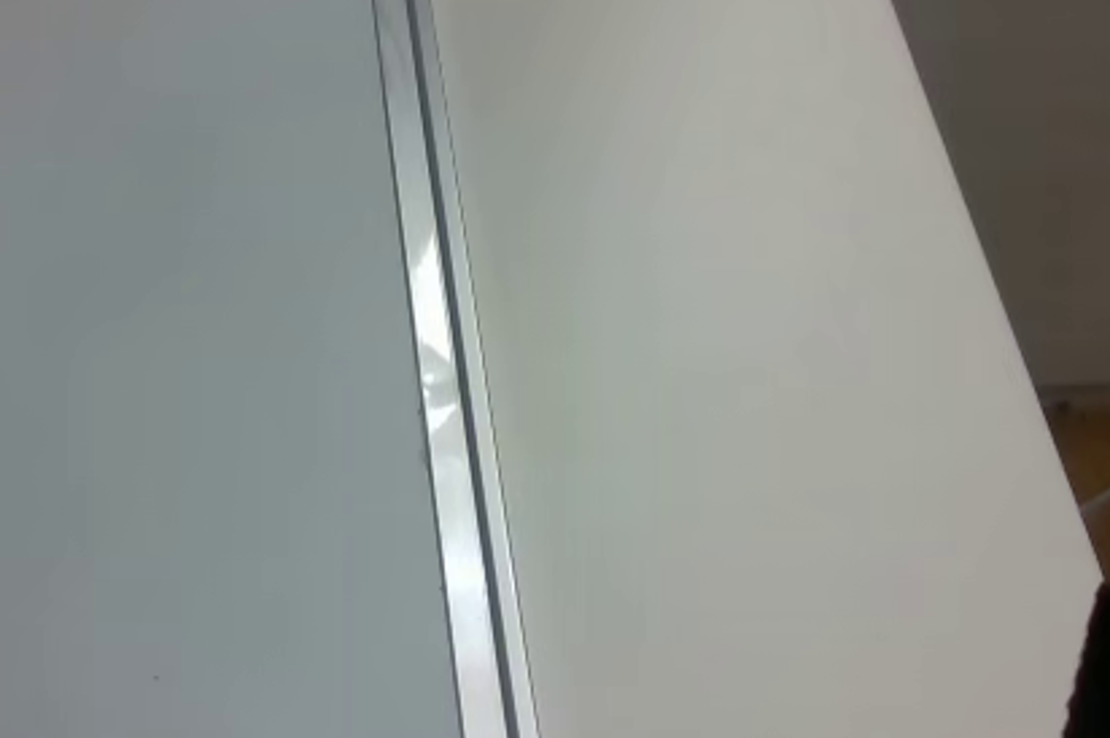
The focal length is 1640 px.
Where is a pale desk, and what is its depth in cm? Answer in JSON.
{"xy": [704, 373], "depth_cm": 46.0}
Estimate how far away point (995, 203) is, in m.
1.081
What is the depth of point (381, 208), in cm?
47.9
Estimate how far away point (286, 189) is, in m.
0.480
